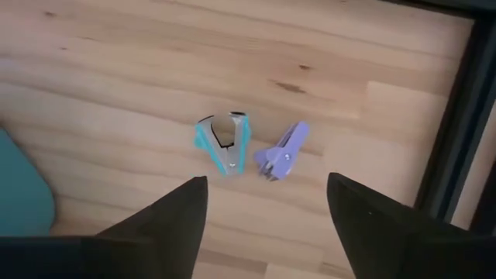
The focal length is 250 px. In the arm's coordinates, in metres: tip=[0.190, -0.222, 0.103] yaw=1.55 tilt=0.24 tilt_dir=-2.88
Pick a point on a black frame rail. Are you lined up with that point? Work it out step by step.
Black frame rail: pixel (454, 132)
Where the gripper would land: (267, 152)
Offset right in the image ~ 0.153 m
Offset up in the image ~ 0.013 m
Image right, in the arm's axes = (cos(yaw), sin(yaw)) = (cos(1.55), sin(1.55)) = (0.021, 1.000)
Image up, in the arm's axes = (-sin(yaw), cos(yaw)) = (-1.000, 0.021)
Move = offset right * image right + offset up * image up = 0.153 * (0.021, 1.000) + 0.013 * (-1.000, 0.021) = (-0.010, 0.153) m
Target = tip + move = (0.190, -0.222) + (-0.010, 0.153) = (0.180, -0.069) m
Length of the move = sqrt((-0.010)**2 + 0.153**2) = 0.153 m
Lined up (within 0.02 m)? 0.153 >= 0.02, so no
